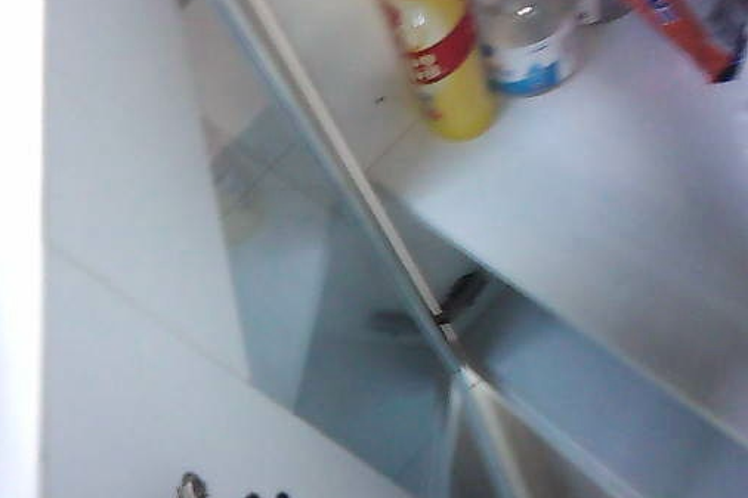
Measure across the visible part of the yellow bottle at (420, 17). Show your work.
Real size ≈ 5.4 cm
Edges: (390, 25), (468, 6)
Size in the image = √((468 − 390)² + (25 − 6)²) = 80 px
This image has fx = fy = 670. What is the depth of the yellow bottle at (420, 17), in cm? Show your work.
Distance = focal length × real size ÷ size in the image = 670 × 5.4 ÷ 80 = 45.2 cm
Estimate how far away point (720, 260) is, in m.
0.458
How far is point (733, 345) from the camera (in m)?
0.430
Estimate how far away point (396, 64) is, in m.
0.526
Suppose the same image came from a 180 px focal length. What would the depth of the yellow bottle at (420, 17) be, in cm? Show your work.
Distance = focal length × real size ÷ size in the image = 180 × 5.4 ÷ 80 = 12.2 cm
